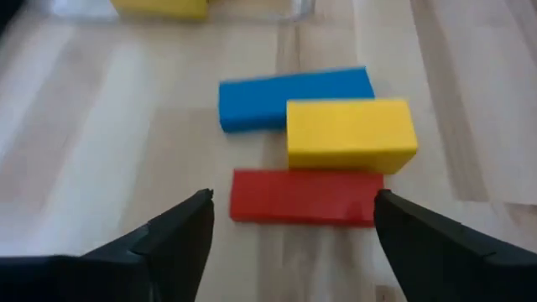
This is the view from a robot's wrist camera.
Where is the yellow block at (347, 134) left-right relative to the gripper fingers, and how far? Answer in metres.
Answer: right 0.03 m
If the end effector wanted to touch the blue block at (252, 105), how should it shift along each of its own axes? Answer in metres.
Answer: left 0.02 m; up 0.03 m; forward 0.06 m
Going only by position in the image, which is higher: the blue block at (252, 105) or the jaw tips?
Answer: the blue block at (252, 105)
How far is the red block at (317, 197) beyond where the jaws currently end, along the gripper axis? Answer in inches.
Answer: roughly 1 in
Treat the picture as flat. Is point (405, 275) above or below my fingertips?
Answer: below
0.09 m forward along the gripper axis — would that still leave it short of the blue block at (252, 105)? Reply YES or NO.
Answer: NO
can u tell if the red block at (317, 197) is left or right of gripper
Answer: right
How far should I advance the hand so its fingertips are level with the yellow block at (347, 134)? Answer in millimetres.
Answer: roughly 29 mm
